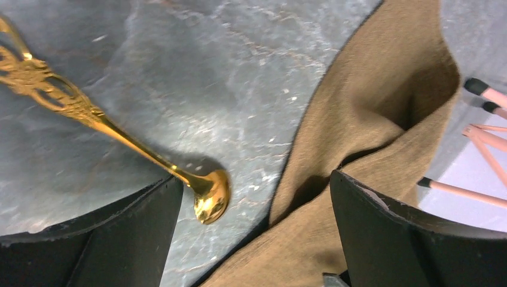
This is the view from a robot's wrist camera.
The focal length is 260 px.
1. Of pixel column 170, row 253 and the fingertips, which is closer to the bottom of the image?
pixel column 170, row 253
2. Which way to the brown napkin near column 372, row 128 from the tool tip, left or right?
right
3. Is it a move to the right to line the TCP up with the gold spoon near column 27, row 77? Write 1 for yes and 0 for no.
0
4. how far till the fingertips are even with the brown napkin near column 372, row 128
5.4 cm
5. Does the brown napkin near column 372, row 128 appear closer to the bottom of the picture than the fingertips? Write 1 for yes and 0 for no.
0
